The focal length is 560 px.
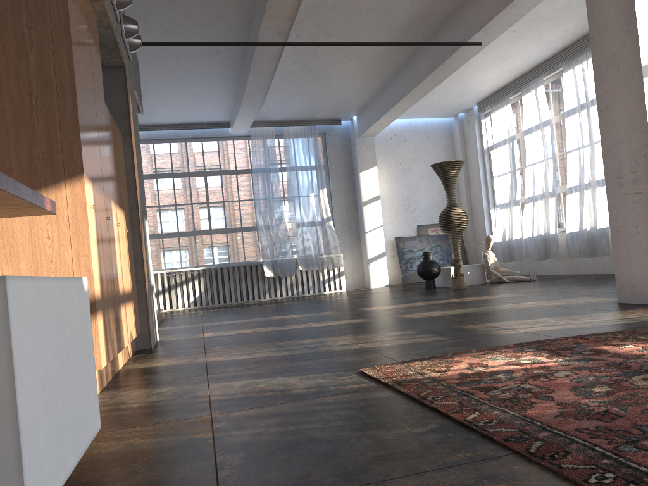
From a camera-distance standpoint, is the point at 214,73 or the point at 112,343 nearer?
the point at 112,343

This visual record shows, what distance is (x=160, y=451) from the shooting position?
6.70ft

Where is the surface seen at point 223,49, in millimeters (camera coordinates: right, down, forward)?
(-1852, -3055, 8303)

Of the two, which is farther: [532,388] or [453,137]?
[453,137]

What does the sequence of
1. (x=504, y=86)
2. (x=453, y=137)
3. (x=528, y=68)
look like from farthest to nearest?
1. (x=453, y=137)
2. (x=504, y=86)
3. (x=528, y=68)

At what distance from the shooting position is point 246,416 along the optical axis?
2.42 m

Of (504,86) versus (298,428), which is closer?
(298,428)

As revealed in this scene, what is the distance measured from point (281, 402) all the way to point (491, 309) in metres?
3.64

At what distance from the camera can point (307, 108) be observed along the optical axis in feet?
38.8

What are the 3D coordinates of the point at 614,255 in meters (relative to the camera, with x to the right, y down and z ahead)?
(2.47, 0.00, 5.19)

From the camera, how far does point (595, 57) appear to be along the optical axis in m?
5.20

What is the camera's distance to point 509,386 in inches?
94.8

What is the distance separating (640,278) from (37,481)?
16.1 feet

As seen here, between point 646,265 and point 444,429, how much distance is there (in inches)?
145

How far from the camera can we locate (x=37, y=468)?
127 centimetres

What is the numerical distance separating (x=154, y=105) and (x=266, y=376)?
877 centimetres

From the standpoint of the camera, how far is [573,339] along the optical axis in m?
3.39

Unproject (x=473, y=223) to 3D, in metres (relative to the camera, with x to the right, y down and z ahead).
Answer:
(3.06, -0.77, 13.64)

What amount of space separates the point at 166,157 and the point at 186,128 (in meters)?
0.76

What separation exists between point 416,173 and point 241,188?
14.0 ft

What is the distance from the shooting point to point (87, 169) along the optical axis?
3.28 m

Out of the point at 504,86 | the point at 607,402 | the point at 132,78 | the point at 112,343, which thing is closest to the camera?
the point at 607,402

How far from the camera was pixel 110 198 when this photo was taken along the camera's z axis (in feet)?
13.6
